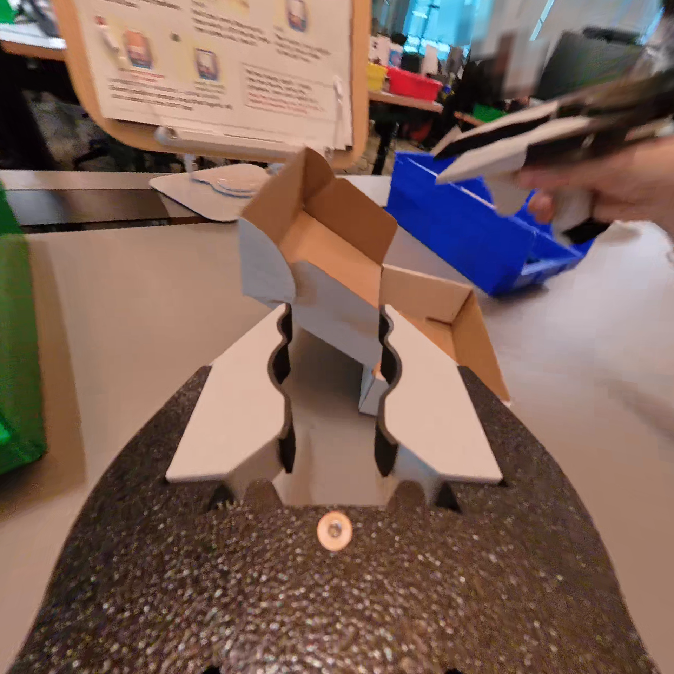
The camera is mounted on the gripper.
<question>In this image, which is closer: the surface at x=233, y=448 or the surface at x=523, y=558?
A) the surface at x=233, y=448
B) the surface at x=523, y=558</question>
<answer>B) the surface at x=523, y=558</answer>
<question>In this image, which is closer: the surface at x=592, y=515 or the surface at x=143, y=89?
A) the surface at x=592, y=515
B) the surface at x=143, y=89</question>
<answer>A) the surface at x=592, y=515</answer>
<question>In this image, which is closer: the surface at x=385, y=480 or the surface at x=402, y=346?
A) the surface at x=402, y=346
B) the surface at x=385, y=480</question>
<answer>A) the surface at x=402, y=346</answer>
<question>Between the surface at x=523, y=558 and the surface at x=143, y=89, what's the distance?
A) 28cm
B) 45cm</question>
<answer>B) 45cm</answer>
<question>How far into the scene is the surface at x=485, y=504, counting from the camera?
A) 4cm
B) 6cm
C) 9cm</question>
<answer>B) 6cm</answer>
